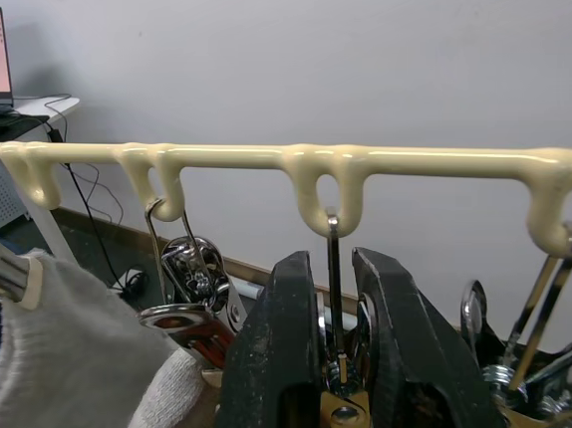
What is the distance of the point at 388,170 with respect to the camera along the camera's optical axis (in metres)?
0.09

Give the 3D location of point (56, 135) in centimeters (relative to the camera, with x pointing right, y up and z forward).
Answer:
(-55.9, 19.0, 95.7)

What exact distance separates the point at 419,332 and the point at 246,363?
0.03 metres

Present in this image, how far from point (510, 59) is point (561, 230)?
67.1 cm

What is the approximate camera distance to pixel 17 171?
0.14m

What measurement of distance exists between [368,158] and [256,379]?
0.187 feet

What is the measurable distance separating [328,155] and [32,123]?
1072mm

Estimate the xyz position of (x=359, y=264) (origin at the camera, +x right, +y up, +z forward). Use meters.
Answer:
(0.019, -0.013, 0.100)

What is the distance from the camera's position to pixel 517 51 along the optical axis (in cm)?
61.7

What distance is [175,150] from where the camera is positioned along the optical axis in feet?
0.38

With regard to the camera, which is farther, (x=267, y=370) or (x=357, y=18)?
(x=357, y=18)

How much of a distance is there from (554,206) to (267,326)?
71mm

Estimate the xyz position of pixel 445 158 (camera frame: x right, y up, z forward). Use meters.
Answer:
(0.037, 0.013, 0.087)

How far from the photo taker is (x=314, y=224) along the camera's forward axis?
0.349 ft

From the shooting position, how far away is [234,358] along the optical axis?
6.4 centimetres

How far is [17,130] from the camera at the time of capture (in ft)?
3.03

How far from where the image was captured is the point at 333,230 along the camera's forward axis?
0.10 metres

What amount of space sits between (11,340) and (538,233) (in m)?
0.19

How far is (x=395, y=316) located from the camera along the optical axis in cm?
7.0
